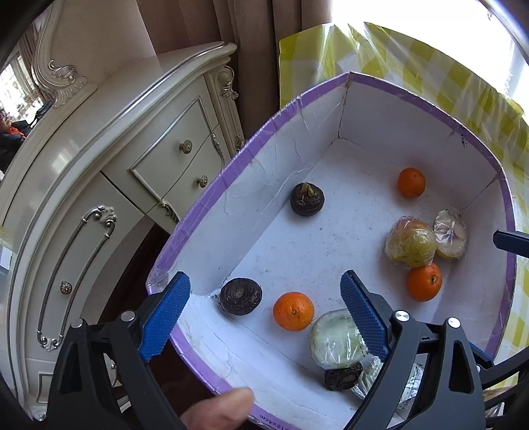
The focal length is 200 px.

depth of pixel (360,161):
26 centimetres
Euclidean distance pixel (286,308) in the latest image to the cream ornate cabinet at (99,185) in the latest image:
32 centimetres
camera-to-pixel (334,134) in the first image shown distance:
27 centimetres
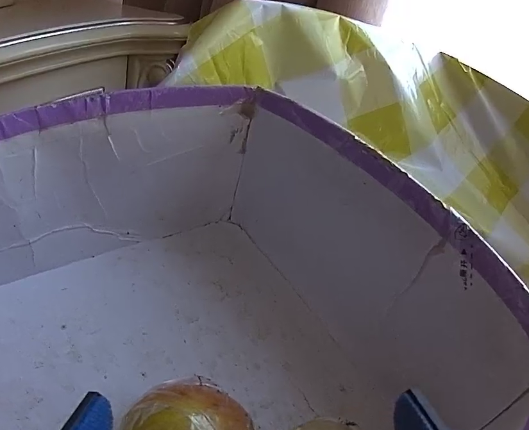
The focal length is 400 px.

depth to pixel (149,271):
26 centimetres
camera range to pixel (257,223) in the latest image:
30 centimetres
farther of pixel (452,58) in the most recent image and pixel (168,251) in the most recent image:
Pixel (452,58) in the most recent image
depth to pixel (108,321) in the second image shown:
22 centimetres
